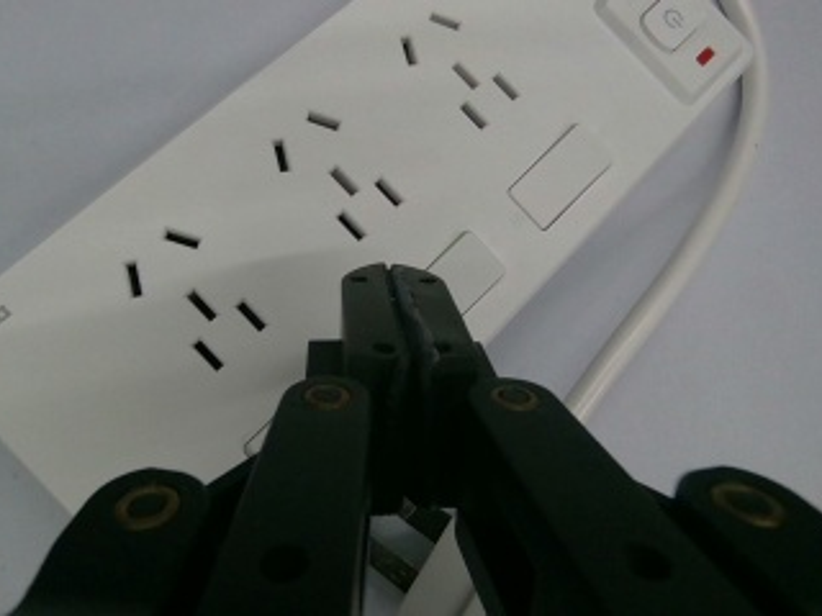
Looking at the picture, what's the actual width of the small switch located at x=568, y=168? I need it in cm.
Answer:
Approx. 1.4 cm.
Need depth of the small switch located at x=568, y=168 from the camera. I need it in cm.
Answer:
Approx. 14.4 cm.
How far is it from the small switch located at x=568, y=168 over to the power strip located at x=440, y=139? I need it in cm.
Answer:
Approx. 3.5 cm.
